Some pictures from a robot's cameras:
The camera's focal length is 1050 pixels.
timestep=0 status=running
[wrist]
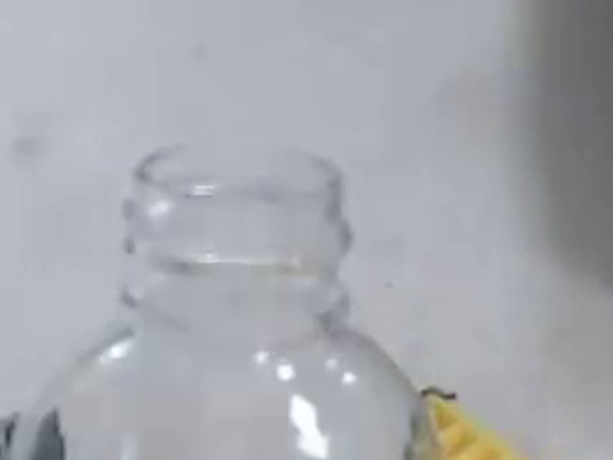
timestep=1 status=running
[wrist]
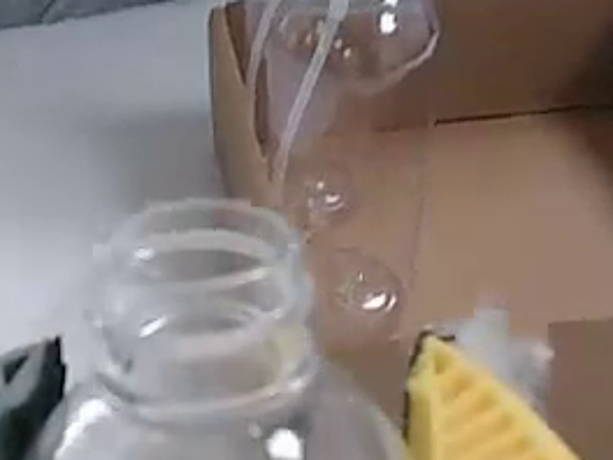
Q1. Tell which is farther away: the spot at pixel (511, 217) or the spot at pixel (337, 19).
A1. the spot at pixel (511, 217)

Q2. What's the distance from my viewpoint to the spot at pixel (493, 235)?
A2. 0.327 m

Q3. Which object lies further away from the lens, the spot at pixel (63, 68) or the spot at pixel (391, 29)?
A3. the spot at pixel (63, 68)

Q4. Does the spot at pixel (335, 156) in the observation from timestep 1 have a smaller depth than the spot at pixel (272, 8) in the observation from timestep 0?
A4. yes

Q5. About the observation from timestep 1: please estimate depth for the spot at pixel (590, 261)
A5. 0.322 m

